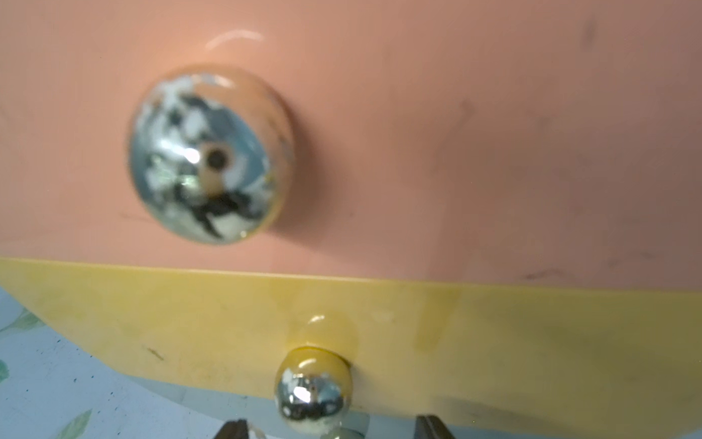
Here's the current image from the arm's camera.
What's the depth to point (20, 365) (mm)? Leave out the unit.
261
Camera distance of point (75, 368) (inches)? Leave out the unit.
10.0
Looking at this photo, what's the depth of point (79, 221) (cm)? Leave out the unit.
6.8
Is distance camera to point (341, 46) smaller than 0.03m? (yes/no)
no
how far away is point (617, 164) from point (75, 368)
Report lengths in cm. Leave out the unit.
35.5
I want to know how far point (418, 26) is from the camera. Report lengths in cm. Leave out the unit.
4.3
